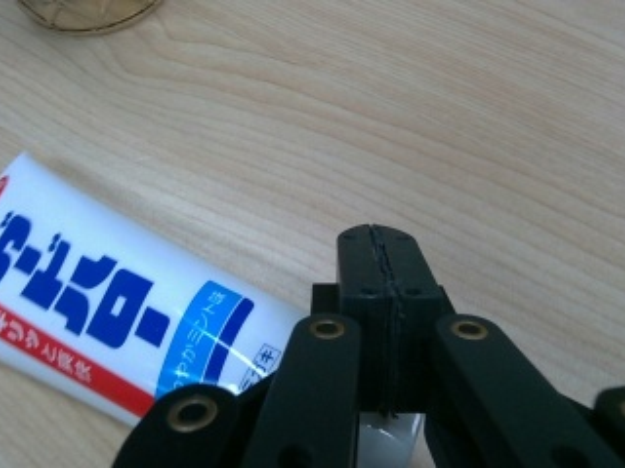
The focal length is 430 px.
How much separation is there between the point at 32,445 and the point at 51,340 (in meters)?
0.029

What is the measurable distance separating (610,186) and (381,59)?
0.331 feet

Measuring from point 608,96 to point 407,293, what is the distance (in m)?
0.148

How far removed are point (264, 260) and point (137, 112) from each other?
85 millimetres

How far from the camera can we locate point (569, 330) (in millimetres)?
124

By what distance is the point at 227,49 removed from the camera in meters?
0.185

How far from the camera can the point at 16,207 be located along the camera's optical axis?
0.448 feet

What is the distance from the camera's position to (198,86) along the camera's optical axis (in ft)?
0.579

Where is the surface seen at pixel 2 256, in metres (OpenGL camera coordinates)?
(-0.092, -0.007, -0.131)

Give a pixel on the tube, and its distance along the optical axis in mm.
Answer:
(90, 297), 123 mm

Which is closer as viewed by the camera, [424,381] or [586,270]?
[424,381]

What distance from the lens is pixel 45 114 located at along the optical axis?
175mm

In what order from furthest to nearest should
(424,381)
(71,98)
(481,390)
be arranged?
(71,98) → (424,381) → (481,390)

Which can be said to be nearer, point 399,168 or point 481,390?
point 481,390

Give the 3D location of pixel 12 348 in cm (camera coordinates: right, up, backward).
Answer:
(-8.5, -3.2, -12.5)

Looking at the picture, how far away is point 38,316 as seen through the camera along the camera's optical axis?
12.4cm

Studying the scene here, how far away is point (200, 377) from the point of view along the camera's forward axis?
112 millimetres

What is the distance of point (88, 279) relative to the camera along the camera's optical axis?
0.411ft
